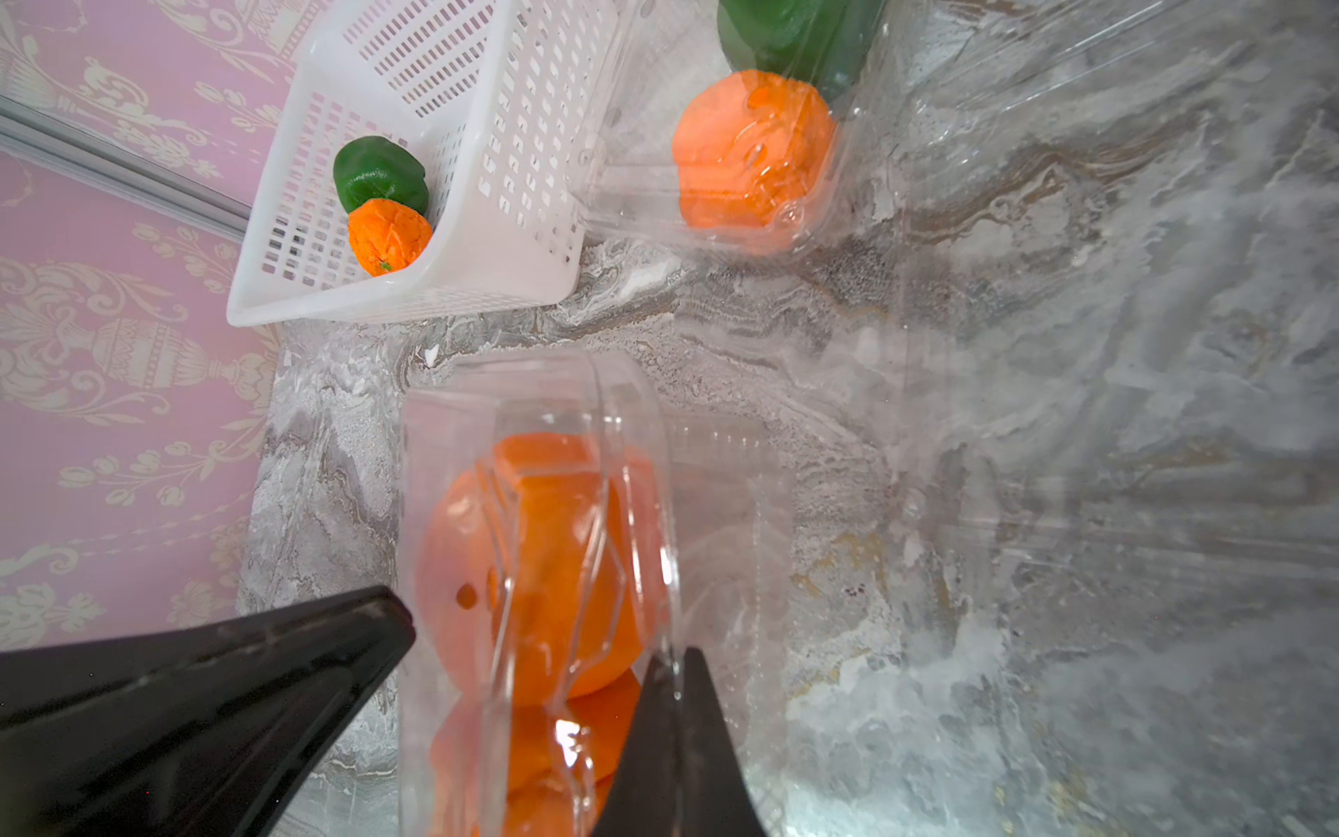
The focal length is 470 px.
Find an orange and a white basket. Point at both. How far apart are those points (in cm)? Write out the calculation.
Orange: pixel (755, 132), depth ≈ 17.8 cm
White basket: pixel (429, 85), depth ≈ 43.5 cm
Offset in the image plane ≈ 31.4 cm
Depth offset = 43.5 − 17.8 = 25.7 cm
Distance = √(offset in the image plane² + depth offset²) = √(31.4² + 25.7²) = 40.6 cm
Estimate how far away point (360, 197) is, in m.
0.40
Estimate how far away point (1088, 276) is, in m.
0.16
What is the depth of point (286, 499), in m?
0.52
